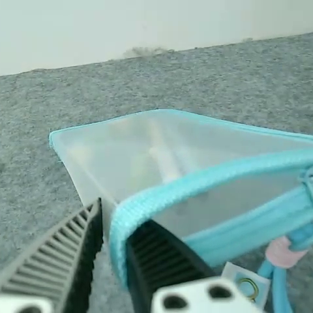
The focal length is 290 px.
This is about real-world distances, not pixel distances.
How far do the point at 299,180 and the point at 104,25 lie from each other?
1.144ft

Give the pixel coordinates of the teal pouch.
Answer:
(188, 153)

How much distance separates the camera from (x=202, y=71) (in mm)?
389

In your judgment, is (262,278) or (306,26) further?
(306,26)

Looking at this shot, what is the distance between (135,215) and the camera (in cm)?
10.1

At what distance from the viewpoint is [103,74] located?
400 millimetres

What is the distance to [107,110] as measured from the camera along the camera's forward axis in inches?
13.31

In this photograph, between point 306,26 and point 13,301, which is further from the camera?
point 306,26

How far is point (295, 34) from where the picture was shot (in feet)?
1.460

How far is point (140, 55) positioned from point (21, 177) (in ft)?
0.826

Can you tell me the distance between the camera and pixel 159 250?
0.311 feet

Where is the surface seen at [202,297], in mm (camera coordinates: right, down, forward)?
(11, 33, 71)

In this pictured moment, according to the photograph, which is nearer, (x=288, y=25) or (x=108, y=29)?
(x=108, y=29)

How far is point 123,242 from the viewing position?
0.337ft

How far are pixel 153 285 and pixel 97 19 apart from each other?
382 millimetres

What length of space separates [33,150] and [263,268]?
0.233 metres

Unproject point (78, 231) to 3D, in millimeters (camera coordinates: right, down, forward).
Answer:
(-28, 27, 102)

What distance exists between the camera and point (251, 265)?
0.659ft
